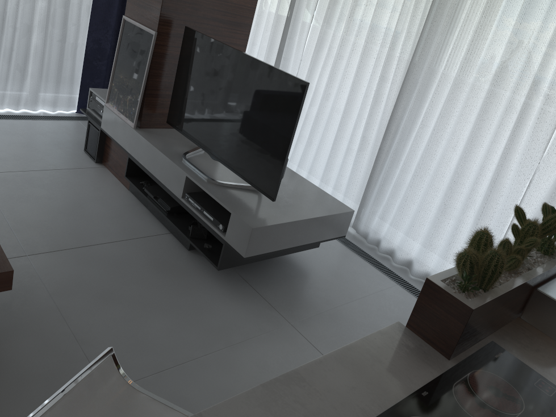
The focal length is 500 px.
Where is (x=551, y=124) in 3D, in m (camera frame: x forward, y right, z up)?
(2.96, 1.63, 0.50)

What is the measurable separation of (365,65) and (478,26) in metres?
0.96

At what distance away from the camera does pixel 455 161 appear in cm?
347

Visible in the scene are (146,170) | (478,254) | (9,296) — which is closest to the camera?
(478,254)

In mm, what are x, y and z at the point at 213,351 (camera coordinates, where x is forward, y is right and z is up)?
(2532, -315, -698)

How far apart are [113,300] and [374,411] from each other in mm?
1693

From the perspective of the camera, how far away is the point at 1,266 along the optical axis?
214 centimetres

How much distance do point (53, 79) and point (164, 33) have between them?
1.89m

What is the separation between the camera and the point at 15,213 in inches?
123

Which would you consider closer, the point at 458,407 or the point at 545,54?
the point at 458,407

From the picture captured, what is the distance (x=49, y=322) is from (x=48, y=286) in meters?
0.28

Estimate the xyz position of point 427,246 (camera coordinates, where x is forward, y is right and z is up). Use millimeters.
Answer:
(3632, 1074, -272)

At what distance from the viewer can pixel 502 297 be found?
1757mm

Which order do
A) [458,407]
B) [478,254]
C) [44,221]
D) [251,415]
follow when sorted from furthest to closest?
[44,221]
[478,254]
[458,407]
[251,415]

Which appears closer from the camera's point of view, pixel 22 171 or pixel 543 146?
pixel 543 146

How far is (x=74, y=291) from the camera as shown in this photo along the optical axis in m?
2.64

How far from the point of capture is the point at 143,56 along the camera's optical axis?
343cm

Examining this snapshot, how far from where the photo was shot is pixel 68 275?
2743 millimetres

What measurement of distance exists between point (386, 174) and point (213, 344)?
193 cm

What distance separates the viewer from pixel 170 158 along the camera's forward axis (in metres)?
3.24

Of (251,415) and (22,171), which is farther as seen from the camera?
(22,171)

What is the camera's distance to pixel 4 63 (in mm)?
4346

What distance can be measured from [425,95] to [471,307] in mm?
2283
